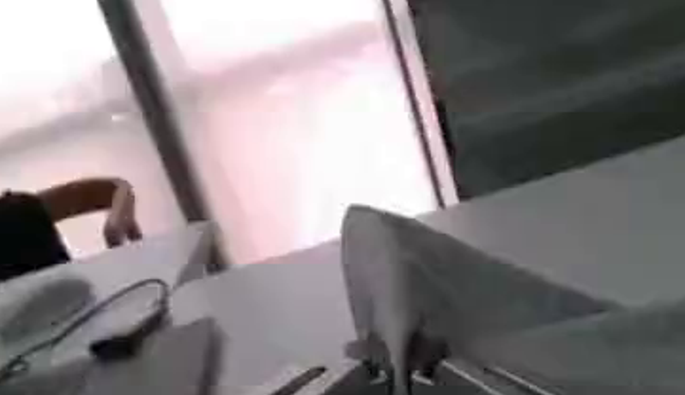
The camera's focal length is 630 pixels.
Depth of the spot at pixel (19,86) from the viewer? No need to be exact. 6 ft
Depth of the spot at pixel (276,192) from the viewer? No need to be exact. 6 ft
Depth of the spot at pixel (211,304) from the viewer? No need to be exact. 2 ft
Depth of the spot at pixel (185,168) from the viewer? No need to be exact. 6 ft
